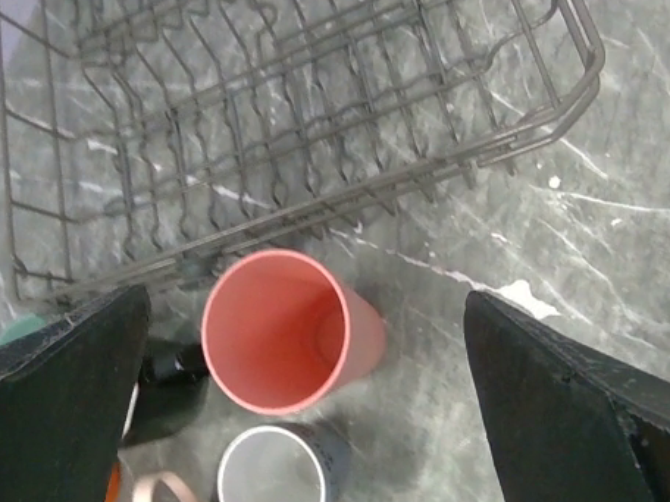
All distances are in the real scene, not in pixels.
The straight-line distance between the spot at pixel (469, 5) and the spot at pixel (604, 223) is 19.6cm.
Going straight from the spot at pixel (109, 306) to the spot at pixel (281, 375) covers 24.7cm.
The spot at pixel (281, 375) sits 36.2cm from the camera.
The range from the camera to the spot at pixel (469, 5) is 44.1cm.
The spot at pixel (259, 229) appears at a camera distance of 46.6cm.
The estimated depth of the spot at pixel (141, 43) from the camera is 54.4cm.
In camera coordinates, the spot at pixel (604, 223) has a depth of 38.4cm.
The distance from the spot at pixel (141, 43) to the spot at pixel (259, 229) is 23.7cm.
